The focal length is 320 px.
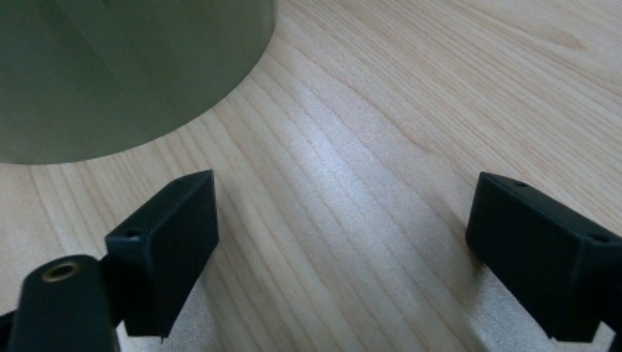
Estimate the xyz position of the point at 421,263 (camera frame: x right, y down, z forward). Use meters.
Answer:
(0.034, 0.027, 0.096)

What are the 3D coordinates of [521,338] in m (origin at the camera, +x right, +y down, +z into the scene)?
(0.058, 0.045, 0.087)

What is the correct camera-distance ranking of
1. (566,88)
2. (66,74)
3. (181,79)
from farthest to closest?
(566,88), (181,79), (66,74)

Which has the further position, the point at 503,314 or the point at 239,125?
the point at 239,125

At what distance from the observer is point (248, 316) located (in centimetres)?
8.9

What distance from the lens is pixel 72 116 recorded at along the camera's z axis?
9.7 cm

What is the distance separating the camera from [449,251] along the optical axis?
98mm

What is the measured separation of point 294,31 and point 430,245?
109 millimetres

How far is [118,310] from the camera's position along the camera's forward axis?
62 mm

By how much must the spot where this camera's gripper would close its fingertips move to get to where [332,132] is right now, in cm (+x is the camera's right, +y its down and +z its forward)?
(-0.1, -2.3, 0.7)

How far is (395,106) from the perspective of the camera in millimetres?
125

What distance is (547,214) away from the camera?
0.06 m

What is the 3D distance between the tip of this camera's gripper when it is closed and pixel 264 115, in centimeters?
4.1

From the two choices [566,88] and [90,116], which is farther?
[566,88]

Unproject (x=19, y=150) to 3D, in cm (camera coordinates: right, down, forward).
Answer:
(-9.7, -0.8, 10.5)

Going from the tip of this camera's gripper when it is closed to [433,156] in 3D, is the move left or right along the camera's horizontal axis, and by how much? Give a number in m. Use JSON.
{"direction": "right", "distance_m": 0.035}

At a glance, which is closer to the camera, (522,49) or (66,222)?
(66,222)

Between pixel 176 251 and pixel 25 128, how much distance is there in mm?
71

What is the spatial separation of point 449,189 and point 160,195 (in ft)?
0.29

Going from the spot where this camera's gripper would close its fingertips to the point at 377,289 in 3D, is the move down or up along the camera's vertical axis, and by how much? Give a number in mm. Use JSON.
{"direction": "down", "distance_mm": 27}

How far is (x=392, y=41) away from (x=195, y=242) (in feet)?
0.39

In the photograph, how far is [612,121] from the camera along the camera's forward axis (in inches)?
4.77

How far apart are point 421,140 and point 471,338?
6.5cm

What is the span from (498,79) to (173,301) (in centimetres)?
14.1

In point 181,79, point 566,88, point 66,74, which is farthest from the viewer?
point 566,88

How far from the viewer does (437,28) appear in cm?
14.6

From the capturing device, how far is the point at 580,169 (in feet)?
0.36
